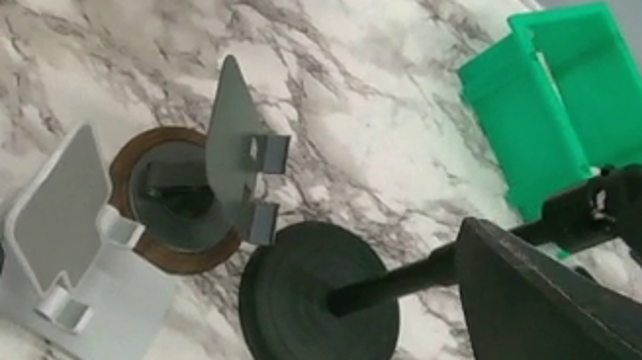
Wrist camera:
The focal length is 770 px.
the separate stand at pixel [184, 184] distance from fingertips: 29.2 cm
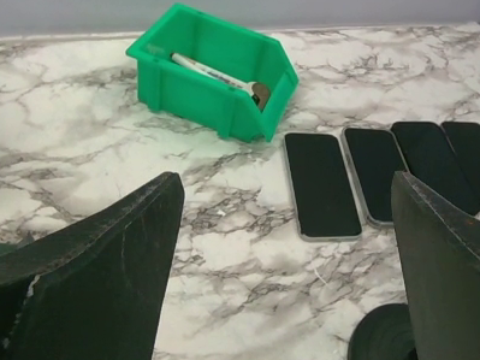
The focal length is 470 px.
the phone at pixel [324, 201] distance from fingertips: 38.0 cm
